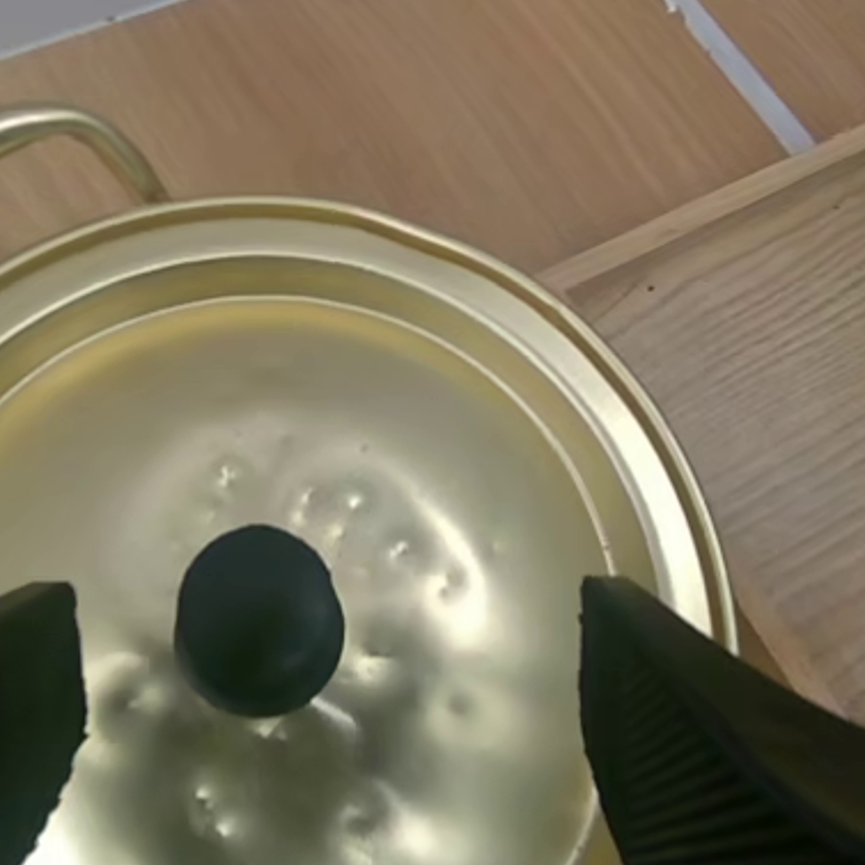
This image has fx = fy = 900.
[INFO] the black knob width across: 24 mm.
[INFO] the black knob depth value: 129 mm.
